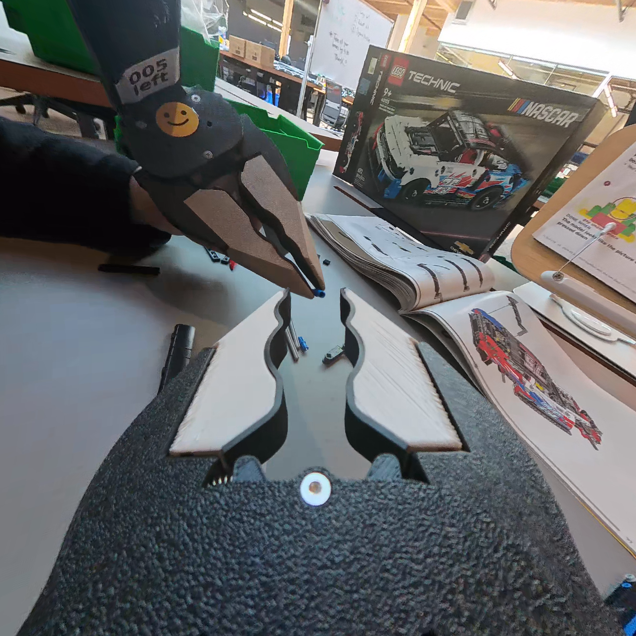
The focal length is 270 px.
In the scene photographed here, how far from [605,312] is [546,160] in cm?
23.6

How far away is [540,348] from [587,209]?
0.21 metres

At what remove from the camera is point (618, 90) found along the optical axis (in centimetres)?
477.3

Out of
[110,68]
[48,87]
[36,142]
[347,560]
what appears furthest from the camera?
[48,87]

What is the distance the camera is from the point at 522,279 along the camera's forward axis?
1.799 feet

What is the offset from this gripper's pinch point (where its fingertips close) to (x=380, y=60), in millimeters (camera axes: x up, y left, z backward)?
(526, -132, -406)

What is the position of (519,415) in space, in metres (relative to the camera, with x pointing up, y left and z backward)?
(-0.092, -0.190, -0.252)

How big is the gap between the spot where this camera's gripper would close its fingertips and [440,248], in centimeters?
48.1

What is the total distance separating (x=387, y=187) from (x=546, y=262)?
1.202 feet

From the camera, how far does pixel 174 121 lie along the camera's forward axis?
17.3cm

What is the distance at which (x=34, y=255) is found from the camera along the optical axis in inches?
9.16

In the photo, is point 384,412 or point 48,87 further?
point 48,87

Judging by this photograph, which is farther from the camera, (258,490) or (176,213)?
(176,213)

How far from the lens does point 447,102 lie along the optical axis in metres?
0.49

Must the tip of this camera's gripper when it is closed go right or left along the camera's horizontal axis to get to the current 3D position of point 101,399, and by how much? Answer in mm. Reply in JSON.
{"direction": "left", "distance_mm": 133}

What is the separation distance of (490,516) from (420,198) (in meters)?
0.62

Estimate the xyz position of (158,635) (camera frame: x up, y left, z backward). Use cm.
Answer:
(-4.3, 2.2, -3.6)

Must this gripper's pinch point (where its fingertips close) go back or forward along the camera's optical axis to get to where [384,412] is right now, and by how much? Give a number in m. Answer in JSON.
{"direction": "back", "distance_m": 0.082}

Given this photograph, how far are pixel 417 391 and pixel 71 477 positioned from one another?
0.17 meters

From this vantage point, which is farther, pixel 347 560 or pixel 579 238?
pixel 579 238

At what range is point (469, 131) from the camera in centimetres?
47.0

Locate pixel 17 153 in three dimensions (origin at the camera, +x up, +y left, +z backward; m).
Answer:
(0.133, 0.243, -0.216)

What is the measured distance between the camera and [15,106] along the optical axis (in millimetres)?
1681

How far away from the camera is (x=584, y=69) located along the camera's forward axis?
473.9cm

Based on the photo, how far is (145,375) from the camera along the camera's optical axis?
184mm

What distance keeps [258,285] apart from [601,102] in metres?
0.51

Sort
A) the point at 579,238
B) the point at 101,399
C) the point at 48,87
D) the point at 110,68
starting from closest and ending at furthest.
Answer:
the point at 110,68, the point at 101,399, the point at 579,238, the point at 48,87
